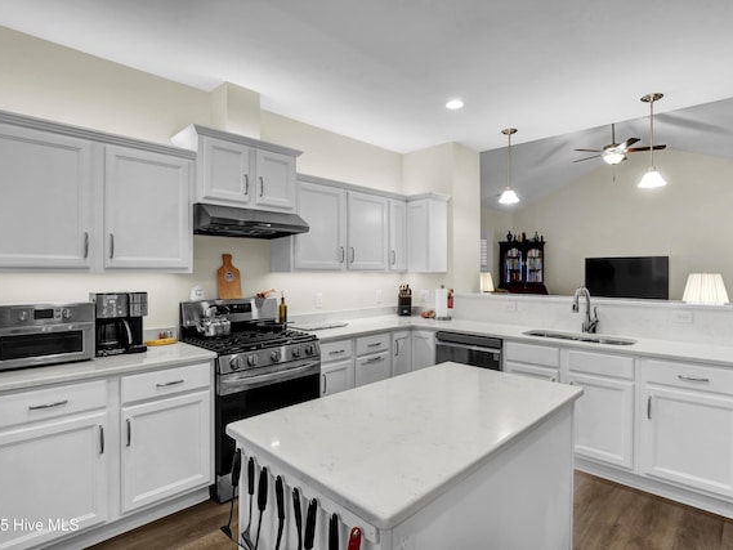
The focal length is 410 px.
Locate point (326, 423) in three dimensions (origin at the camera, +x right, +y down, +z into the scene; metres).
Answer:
(-0.13, 0.49, 1.36)

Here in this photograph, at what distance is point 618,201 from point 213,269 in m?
7.04

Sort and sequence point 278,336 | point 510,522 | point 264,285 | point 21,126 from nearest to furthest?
point 510,522, point 21,126, point 278,336, point 264,285

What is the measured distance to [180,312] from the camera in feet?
9.57

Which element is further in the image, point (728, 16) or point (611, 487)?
point (611, 487)

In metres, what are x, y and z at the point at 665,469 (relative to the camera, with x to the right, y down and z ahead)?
(1.84, 1.20, 2.51)

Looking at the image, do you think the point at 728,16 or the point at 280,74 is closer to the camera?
the point at 728,16

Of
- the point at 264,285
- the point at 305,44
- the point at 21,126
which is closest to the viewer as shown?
the point at 21,126

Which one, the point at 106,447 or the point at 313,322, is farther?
the point at 313,322

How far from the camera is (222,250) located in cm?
320

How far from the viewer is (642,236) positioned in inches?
274

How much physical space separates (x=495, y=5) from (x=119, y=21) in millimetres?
2008

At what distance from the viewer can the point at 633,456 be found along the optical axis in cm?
262

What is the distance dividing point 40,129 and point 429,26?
2.11 m

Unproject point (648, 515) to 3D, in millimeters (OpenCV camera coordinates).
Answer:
(1635, 1395, 2370)

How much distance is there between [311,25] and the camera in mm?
2287

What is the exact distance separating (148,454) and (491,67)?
3.11m

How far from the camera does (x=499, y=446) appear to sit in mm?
1196

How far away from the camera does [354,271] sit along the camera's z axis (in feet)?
12.5

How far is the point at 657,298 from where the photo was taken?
637 cm

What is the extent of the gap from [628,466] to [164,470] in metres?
2.82

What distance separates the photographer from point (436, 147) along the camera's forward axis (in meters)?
4.44

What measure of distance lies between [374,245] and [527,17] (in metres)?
2.22
